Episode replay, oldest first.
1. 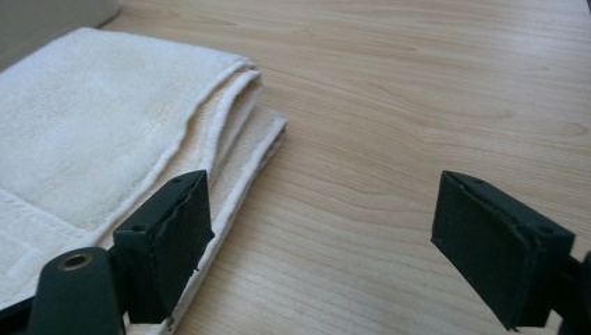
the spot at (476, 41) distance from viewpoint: 10 inches
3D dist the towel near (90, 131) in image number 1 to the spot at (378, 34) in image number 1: 9 inches
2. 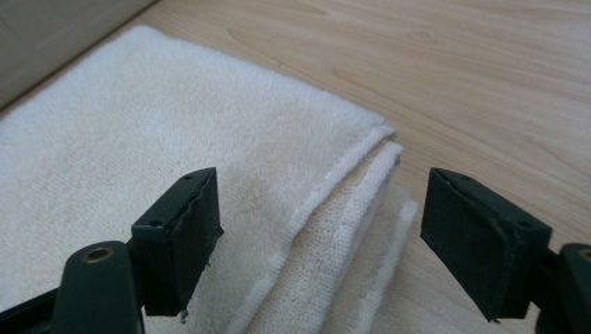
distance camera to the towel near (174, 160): 5 inches
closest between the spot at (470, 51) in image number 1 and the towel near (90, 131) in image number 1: the towel near (90, 131) in image number 1
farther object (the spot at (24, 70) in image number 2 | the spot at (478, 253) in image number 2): the spot at (24, 70) in image number 2
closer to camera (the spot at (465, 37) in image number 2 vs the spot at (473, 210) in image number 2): the spot at (473, 210) in image number 2
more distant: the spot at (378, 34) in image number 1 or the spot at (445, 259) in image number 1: the spot at (378, 34) in image number 1
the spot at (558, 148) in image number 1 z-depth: 7 inches
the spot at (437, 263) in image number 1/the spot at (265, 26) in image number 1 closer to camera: the spot at (437, 263) in image number 1
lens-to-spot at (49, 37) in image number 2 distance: 8 inches
